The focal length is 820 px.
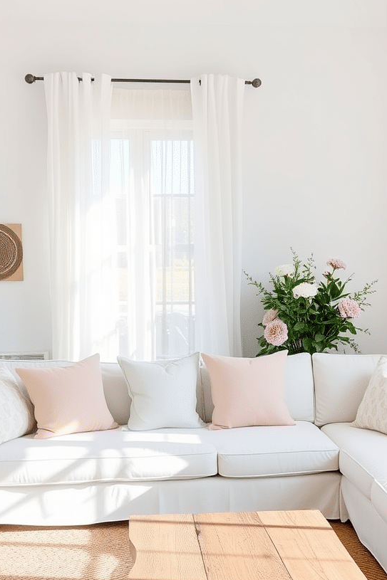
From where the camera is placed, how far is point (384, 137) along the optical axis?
17.8 feet

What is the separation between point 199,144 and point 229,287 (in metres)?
0.91

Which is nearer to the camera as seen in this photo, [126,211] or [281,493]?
[281,493]

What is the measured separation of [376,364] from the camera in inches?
182

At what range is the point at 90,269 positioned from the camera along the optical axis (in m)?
5.16

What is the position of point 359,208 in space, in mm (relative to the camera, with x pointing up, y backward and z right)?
(539, -5423, 1097)

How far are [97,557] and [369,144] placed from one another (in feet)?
10.6

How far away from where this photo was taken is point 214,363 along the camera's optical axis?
14.5 ft

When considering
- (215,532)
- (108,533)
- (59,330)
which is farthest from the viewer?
(59,330)

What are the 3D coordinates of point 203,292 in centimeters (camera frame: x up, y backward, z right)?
(-2, -521, 6)

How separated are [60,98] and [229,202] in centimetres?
120

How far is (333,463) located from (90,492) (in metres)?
1.21

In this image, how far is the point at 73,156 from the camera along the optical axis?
5.15 metres

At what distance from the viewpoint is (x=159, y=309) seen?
5.29 meters

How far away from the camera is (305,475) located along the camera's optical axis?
13.2 ft

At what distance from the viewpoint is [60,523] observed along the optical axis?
3.98 metres

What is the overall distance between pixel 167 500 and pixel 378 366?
1.40 meters

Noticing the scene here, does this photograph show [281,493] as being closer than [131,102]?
Yes

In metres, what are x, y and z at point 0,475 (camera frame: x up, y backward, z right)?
(-0.88, -3.88, -0.92)

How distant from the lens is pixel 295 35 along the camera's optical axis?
5.36 meters

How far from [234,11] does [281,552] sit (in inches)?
147

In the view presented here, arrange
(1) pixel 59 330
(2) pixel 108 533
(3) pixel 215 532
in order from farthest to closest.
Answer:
(1) pixel 59 330, (2) pixel 108 533, (3) pixel 215 532

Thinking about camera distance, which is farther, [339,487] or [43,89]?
[43,89]
